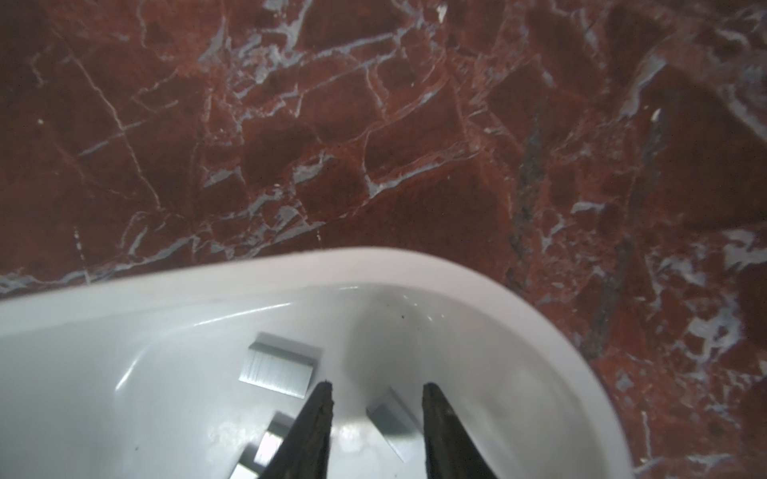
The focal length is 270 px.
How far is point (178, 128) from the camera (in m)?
0.109
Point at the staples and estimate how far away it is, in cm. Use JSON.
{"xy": [392, 416], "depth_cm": 10.9}
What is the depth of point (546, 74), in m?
0.116
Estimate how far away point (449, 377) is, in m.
0.111
